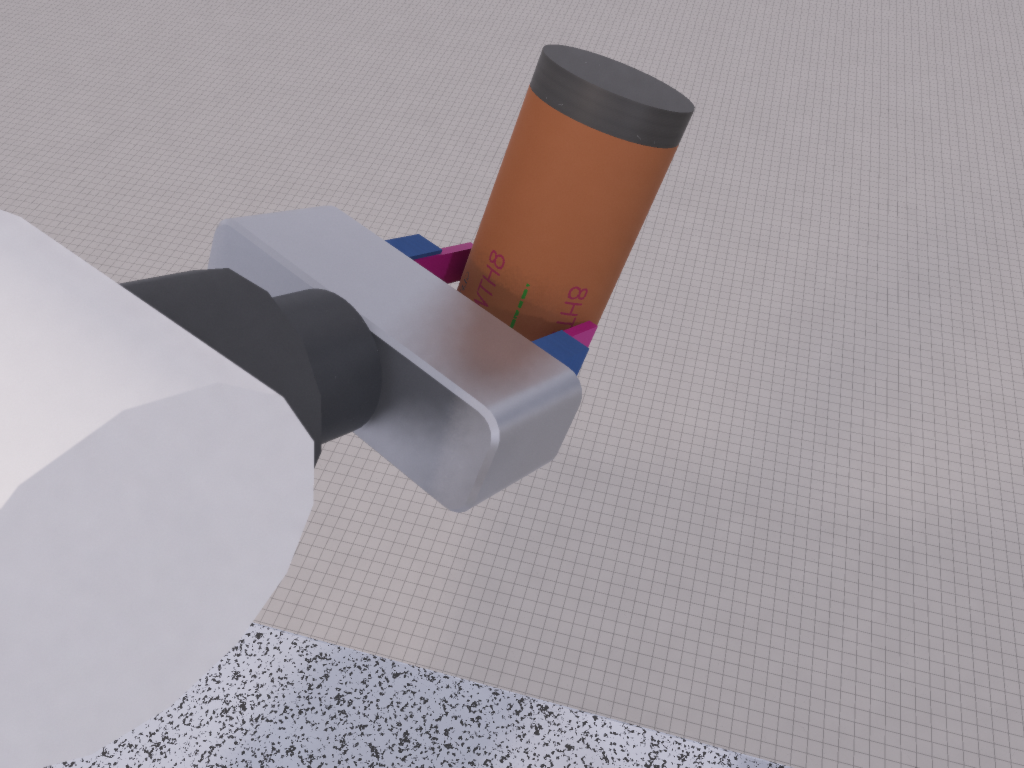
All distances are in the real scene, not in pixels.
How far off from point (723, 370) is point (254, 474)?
1.84 m

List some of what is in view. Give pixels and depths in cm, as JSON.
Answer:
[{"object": "bottle", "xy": [572, 190], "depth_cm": 36.6}]

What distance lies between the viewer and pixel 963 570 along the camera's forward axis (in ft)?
5.46

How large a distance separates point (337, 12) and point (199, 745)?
292.8 cm

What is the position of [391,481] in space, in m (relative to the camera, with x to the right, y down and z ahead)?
(-0.233, 0.189, 1.789)

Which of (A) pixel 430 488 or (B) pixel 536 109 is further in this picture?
(B) pixel 536 109

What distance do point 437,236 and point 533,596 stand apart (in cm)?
102.0

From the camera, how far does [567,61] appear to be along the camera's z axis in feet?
1.20

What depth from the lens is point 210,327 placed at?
0.823 ft

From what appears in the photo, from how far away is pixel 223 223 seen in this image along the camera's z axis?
343mm

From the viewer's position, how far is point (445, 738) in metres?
0.57

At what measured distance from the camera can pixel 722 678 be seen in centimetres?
152.4

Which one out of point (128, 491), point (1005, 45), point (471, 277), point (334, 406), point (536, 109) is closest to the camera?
point (128, 491)

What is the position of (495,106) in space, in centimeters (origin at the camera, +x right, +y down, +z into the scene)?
(-4.8, -80.8, 269.1)

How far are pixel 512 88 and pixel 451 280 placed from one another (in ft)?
8.11

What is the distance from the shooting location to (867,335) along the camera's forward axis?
2.06 meters

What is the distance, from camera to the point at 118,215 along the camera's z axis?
234.1cm

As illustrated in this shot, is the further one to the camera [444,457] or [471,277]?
[471,277]
